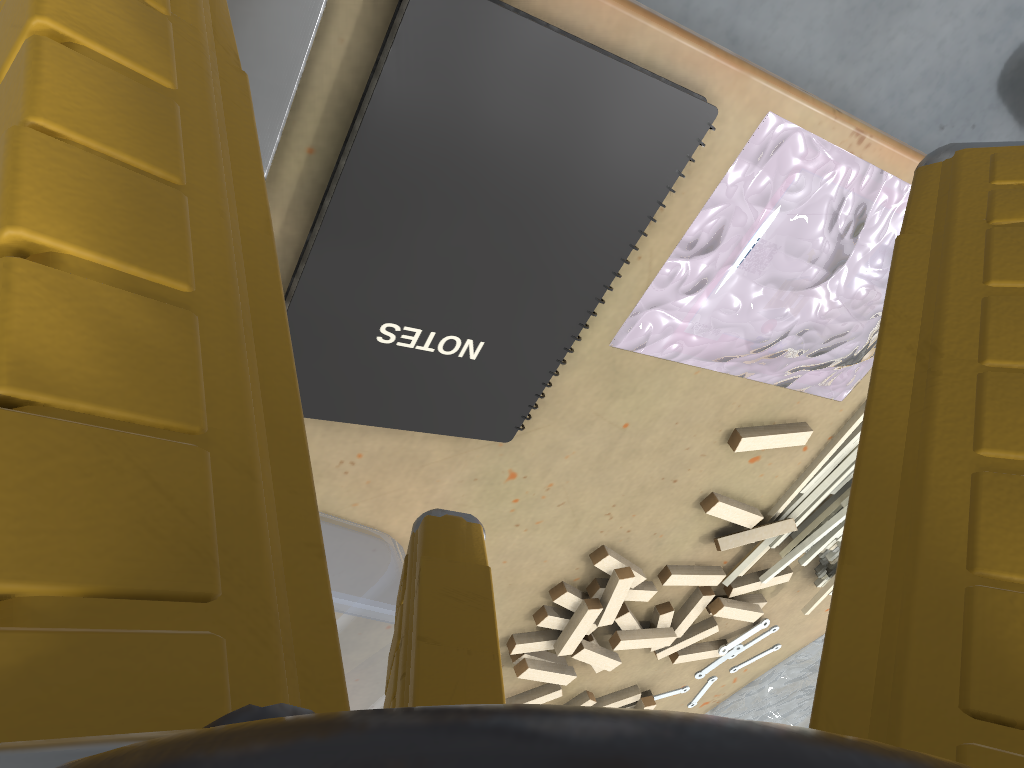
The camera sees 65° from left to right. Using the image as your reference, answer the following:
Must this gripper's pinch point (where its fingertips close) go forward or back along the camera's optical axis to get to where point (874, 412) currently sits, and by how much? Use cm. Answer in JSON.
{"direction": "back", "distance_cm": 5.0}

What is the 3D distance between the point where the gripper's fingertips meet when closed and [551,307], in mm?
271

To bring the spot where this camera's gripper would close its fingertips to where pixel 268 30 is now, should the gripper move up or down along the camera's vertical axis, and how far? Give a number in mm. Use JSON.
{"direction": "up", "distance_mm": 100}

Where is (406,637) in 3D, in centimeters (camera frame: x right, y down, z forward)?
(-1.8, 4.2, 13.6)

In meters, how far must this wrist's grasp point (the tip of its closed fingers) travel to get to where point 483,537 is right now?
0.058

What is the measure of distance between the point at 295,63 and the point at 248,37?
0.017 meters

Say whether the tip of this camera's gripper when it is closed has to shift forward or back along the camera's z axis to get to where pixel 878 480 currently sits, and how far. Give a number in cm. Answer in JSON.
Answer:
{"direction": "back", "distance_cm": 5.7}

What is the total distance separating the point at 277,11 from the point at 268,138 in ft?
0.147

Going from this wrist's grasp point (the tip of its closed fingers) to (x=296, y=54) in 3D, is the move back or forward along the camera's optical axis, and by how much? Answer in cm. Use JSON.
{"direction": "forward", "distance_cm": 14.4}

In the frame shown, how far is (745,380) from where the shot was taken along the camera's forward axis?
0.518m

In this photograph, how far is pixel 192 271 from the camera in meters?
0.066

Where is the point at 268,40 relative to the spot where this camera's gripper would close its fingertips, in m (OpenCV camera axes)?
(-0.084, -0.098, 0.138)

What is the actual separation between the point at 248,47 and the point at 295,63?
16 millimetres

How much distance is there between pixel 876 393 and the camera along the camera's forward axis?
8.6 centimetres

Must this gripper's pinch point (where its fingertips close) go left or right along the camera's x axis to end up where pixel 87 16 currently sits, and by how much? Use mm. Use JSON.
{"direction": "left", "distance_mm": 41}

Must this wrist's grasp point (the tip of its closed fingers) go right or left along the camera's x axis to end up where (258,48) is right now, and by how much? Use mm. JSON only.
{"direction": "left", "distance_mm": 88}

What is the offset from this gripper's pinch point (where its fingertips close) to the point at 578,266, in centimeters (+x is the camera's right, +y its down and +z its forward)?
(3.0, -3.9, 25.8)

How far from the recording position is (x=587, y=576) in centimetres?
61.7

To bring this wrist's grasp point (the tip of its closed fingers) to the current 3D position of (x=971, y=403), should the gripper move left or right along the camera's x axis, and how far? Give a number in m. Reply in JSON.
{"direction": "right", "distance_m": 0.043}

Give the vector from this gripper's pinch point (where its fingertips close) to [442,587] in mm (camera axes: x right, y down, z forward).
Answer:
(-15, 54, 7)
